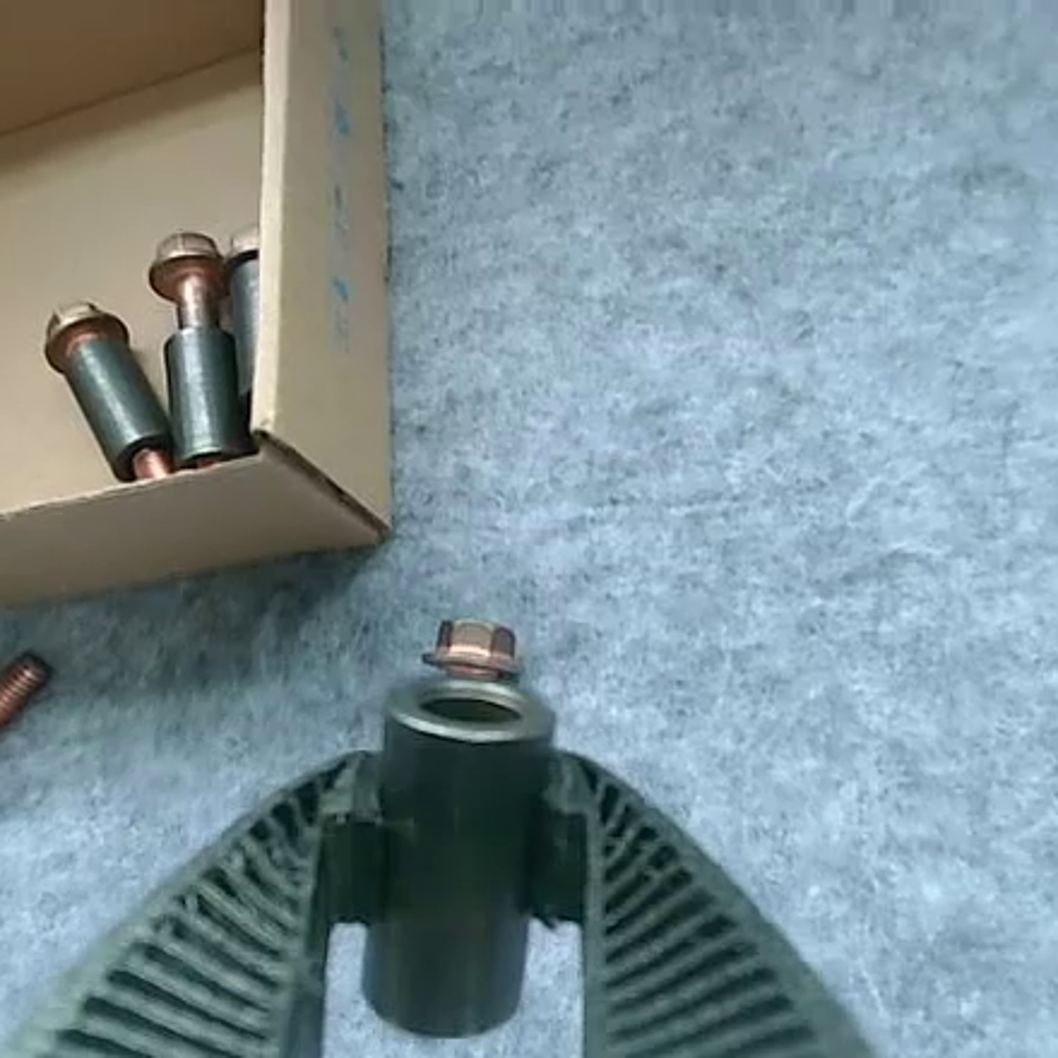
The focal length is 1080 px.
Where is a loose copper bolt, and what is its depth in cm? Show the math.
Location: (472, 645)
Edge pixels: (436, 643), (514, 653)
Size in pixels = √((514 - 436)² + (653 - 643)²) = 79 px
Physical size ≈ 1.6 cm
Depth = focal length · physical size / size in pixels = 1080 · 1.6 / 79 = 21.9 cm
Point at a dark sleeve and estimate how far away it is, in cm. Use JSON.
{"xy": [455, 869], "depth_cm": 10.7}
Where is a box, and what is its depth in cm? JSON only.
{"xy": [325, 268], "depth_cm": 22.6}
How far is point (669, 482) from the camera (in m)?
0.224
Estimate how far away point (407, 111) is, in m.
0.277
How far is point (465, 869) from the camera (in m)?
0.107
